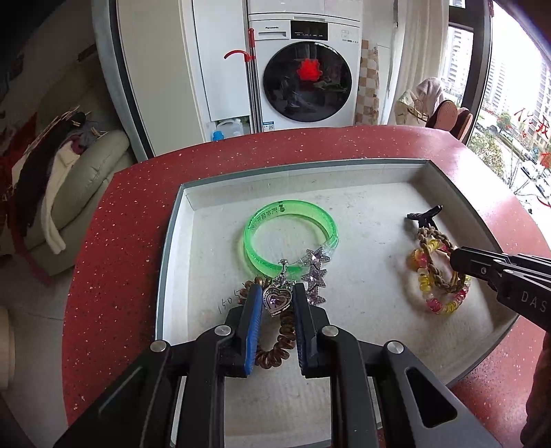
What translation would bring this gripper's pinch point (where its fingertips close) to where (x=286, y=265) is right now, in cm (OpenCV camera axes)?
(0.6, -1.5, 1.1)

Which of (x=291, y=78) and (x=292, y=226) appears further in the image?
(x=291, y=78)

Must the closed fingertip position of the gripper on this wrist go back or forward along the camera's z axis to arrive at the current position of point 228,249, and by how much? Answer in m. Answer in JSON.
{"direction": "forward", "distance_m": 0.043}

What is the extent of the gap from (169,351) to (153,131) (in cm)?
96.3

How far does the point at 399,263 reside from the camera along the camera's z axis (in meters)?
0.156

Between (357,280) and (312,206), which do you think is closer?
(357,280)

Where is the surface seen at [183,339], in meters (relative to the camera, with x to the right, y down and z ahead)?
(-0.065, 0.071, 0.122)

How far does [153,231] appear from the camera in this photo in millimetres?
198

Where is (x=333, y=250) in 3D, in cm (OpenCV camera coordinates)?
(4.3, 1.2, 16.1)

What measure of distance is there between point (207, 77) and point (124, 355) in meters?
1.180

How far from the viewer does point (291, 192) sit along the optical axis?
0.210 meters

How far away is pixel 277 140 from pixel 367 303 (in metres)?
0.261

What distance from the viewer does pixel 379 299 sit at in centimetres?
13.8

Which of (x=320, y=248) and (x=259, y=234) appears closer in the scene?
(x=320, y=248)

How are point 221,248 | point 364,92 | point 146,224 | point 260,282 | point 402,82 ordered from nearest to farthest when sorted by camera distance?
point 260,282 → point 221,248 → point 146,224 → point 402,82 → point 364,92

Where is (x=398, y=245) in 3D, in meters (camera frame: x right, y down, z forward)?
(0.107, 0.009, 0.167)

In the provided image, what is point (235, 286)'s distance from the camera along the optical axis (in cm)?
15.2

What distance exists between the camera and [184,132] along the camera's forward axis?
2.529 feet

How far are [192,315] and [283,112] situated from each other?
116.0 centimetres

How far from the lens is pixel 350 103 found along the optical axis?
40.54 inches

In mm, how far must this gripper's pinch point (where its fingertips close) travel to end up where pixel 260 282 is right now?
12

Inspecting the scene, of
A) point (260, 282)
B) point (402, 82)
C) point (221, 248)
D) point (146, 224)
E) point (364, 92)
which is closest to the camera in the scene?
point (260, 282)

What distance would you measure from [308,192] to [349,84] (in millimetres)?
1130

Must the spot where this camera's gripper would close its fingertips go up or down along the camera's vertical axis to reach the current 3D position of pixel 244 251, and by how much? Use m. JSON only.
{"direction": "up", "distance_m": 0.022}

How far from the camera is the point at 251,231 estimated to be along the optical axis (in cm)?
17.3

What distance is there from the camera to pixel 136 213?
0.218 meters

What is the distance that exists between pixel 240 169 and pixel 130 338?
0.222 metres
